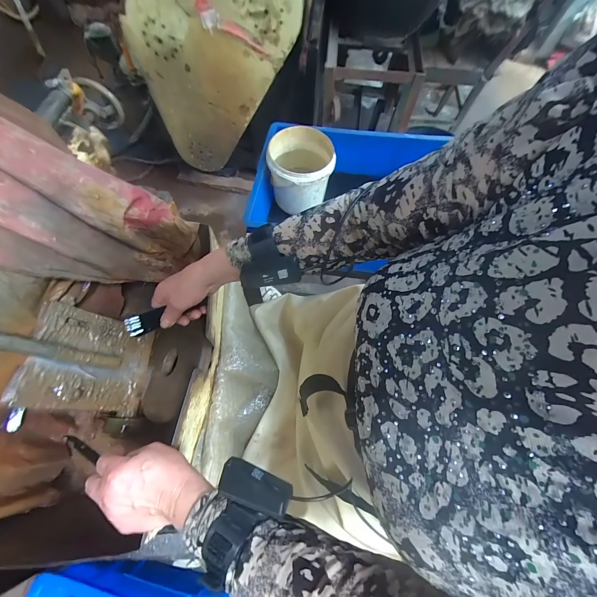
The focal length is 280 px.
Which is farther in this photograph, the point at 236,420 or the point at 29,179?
the point at 236,420

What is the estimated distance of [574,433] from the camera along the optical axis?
128 millimetres

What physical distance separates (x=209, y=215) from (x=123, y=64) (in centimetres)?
88.8

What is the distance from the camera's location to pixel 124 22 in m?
0.948

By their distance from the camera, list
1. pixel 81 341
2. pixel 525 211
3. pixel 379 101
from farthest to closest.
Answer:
1. pixel 379 101
2. pixel 81 341
3. pixel 525 211

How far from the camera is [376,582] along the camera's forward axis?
8.47 inches

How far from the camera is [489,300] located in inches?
6.57

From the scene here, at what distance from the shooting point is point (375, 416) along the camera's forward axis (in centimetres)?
20.0

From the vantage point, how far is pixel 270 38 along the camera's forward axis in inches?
37.35

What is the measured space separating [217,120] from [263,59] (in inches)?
11.69

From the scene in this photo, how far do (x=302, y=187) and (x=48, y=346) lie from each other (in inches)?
21.95

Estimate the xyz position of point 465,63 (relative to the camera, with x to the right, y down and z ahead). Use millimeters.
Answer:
(889, -1252, 1492)

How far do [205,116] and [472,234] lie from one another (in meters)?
1.319

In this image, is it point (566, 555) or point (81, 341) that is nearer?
point (566, 555)

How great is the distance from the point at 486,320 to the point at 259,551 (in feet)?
0.868

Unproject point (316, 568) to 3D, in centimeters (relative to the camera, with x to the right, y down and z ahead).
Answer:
(1.5, 21.7, 22.5)

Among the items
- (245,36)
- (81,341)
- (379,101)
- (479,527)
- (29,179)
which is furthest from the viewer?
(379,101)

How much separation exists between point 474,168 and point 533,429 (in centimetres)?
17.1

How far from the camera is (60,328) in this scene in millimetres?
438

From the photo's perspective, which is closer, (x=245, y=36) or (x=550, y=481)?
(x=550, y=481)

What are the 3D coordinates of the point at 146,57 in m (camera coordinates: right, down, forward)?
(-0.560, -0.888, 1.032)

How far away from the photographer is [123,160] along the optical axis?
1712 mm

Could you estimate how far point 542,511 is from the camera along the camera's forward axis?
12.9 cm
